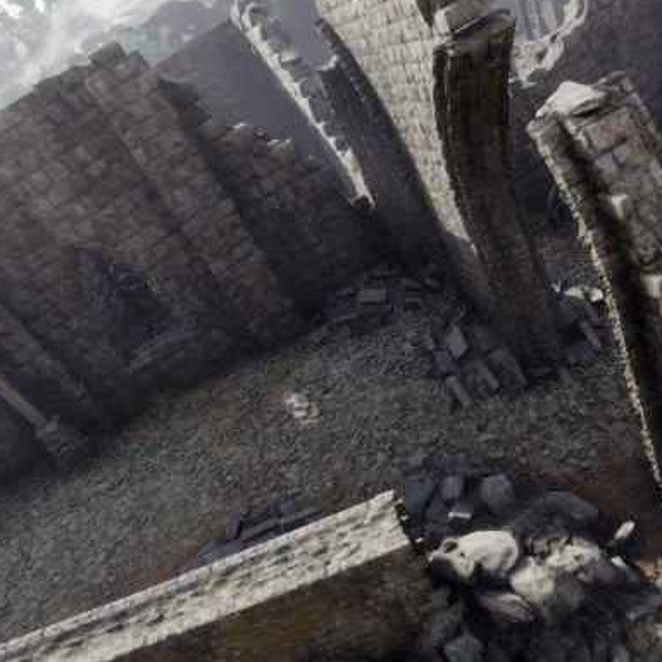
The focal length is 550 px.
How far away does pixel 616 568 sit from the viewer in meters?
6.36

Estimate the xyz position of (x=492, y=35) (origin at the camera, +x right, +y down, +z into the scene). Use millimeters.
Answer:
(1801, -3219, 6131)

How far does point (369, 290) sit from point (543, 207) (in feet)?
19.5

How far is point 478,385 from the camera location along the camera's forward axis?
32.5ft

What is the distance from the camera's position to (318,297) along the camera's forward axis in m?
15.5

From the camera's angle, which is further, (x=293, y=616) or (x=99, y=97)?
(x=99, y=97)

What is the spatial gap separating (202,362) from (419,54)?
1033 cm

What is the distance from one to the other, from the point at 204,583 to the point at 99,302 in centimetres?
1577

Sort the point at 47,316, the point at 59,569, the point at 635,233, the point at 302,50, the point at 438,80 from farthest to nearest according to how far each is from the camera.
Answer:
the point at 302,50, the point at 47,316, the point at 59,569, the point at 438,80, the point at 635,233

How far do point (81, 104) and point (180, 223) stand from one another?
9.59 ft

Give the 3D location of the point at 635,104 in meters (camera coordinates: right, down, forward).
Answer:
(2.87, -2.12, 5.01)

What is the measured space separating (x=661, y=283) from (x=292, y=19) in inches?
1574

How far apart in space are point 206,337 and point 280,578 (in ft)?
31.8

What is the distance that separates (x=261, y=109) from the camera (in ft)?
74.3

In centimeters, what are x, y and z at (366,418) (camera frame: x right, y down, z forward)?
(74, 173, 1067)

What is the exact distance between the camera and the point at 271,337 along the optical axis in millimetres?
15262

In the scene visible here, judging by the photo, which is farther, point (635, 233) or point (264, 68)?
point (264, 68)

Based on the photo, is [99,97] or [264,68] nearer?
[99,97]

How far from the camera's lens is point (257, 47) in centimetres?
2013

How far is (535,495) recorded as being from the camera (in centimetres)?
776

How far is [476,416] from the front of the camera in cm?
947

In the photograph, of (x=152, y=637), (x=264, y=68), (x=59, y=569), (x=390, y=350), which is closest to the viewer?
(x=152, y=637)

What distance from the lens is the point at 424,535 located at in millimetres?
7591
